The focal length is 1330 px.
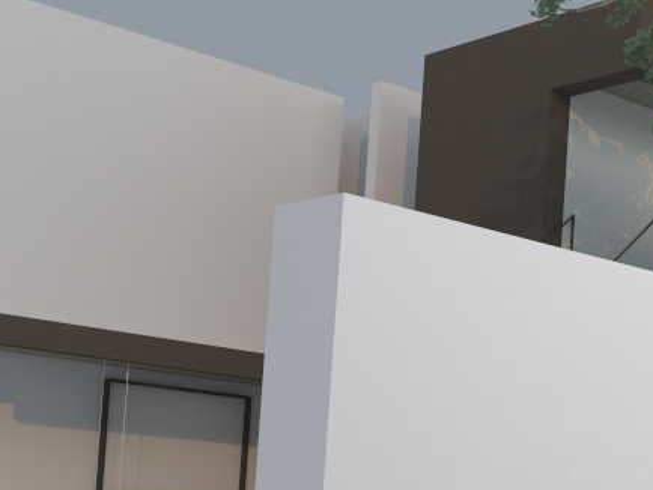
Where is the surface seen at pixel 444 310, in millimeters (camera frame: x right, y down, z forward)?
(562, 315, 6456)

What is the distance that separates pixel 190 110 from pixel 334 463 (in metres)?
9.64

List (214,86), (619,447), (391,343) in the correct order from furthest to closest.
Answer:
(214,86) > (619,447) > (391,343)

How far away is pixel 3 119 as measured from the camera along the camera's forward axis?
13.5 metres

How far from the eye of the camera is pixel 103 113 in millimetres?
14306

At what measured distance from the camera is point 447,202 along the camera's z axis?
1434 cm

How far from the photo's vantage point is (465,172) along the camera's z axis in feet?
46.7

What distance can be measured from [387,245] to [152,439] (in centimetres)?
856

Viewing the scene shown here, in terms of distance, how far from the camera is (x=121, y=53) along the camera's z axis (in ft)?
47.7

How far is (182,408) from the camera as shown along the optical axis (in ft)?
47.8

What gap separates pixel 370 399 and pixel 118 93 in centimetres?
903

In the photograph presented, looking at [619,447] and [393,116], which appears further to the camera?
[393,116]

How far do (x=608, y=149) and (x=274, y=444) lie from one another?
28.7 ft

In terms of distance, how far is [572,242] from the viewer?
44.6ft

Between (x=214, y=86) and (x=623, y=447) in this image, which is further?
(x=214, y=86)

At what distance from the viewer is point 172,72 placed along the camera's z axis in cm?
1497

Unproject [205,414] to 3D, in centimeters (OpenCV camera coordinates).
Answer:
(-134, 188, 1476)

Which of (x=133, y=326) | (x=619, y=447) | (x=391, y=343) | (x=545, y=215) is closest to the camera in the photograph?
(x=391, y=343)

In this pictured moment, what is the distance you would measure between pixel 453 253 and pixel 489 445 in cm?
96

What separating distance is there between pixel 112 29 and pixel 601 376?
8739 millimetres

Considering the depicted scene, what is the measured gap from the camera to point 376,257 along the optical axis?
6190 mm

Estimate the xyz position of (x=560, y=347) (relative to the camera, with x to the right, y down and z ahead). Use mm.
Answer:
(1202, 536, 6998)

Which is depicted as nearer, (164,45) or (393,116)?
(164,45)
